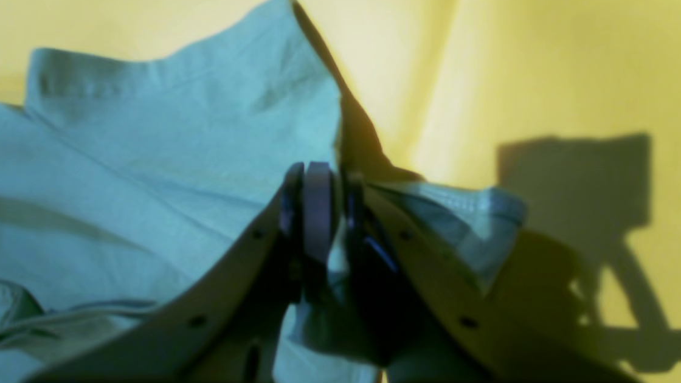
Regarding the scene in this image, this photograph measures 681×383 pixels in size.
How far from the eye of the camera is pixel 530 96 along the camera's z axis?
4.88 inches

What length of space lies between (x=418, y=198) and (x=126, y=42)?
15.7 cm

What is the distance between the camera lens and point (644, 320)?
0.403 feet

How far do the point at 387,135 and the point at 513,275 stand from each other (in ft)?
0.24

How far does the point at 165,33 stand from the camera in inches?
6.15

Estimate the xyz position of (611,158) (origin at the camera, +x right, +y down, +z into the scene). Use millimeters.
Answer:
(95, -11, 120)

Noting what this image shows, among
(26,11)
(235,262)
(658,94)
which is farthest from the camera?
(26,11)

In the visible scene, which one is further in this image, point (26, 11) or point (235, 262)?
point (26, 11)

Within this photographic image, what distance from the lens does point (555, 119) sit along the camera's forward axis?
0.12 meters

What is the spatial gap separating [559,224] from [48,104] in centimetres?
22.7

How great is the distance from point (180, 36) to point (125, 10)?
0.117 ft

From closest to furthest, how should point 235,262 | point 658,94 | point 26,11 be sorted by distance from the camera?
point 235,262, point 658,94, point 26,11

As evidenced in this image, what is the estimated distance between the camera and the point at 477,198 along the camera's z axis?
0.12 meters

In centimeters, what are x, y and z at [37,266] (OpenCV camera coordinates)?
(-16.9, 4.2, 17.7)

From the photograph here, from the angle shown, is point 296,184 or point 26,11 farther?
point 26,11

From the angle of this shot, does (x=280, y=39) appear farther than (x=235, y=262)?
Yes

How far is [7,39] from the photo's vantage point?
7.05 inches

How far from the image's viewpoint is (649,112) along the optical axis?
4.58 inches

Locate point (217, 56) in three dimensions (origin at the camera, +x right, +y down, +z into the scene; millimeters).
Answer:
(-51, -56, 138)

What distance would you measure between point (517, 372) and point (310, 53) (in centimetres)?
12.5

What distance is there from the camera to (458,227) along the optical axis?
0.12m

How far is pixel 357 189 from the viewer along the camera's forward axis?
3.90 inches

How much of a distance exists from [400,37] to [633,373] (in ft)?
0.51
